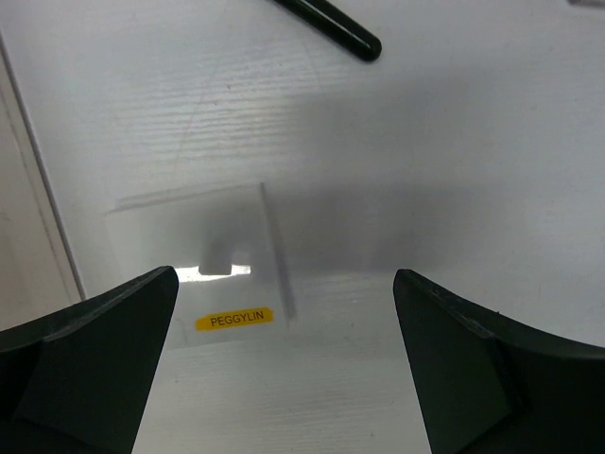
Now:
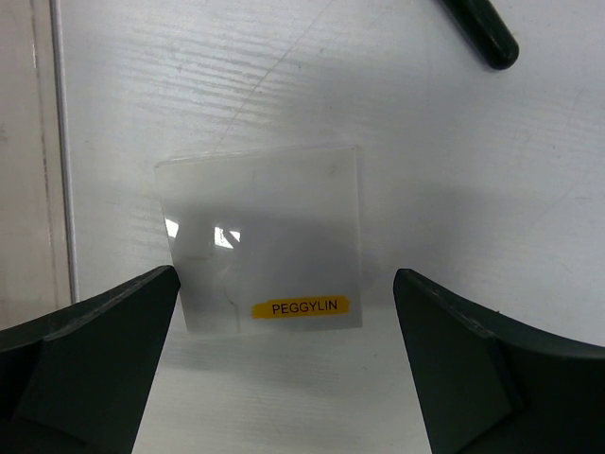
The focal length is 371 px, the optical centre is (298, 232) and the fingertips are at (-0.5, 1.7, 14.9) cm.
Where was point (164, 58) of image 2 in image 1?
[112, 126]
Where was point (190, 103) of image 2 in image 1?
[140, 155]
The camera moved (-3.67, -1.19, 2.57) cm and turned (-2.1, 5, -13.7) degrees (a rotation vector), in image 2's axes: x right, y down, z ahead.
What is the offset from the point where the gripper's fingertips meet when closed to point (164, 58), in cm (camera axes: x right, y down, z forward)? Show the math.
Same point in image 1: (112, 126)
Lens distortion: small
Without the rotation = (112, 126) rotated by (2.1, -5, 13.7) degrees = (102, 58)
Parallax in x = 102 - 164 = -62 px
Pixels from centre = 102 - 298 = -196 px
Depth = (focal length · move right - pixels from centre · move ahead) / parallax = (371 · (-3.67) - (-196) · 2.57) / (-62) = (-1361.57 - (-503.72)) / (-62) = -857.85 / (-62) = 13.8 cm
Right of the camera ≈ -5.1 cm
Down from the camera ≈ -6.6 cm
From the fingertips = (right, down, depth) - fingertips = (-5.1, -6.6, 13.8) - (-0.5, 1.7, 14.9) = (-4.6, -8.3, -1.1) cm
Between the fingers? no
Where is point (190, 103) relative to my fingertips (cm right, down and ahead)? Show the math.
Same point in image 1: (140, 155)
Lens distortion: small
Without the rotation = (140, 155) rotated by (2.1, -5, 13.7) degrees = (125, 96)
Parallax in x = 125 - 190 = -65 px
Pixels from centre = 125 - 298 = -173 px
Depth = (focal length · move right - pixels from centre · move ahead) / parallax = (371 · (-3.67) - (-173) · 2.57) / (-65) = (-1361.57 - (-444.61)) / (-65) = -916.96 / (-65) = 14.1 cm
Right of the camera = (x - centre x) · depth / focal length = (190 - 298) · 14.1 / 371 = -4.1 cm
Down from the camera = (y - centre y) · depth / focal length = (103 - 232) · 14.1 / 371 = -4.9 cm
From the fingertips = (right, down, depth) - fingertips = (-4.1, -4.9, 14.1) - (-0.5, 1.7, 14.9) = (-3.6, -6.6, -0.8) cm
Between the fingers? no
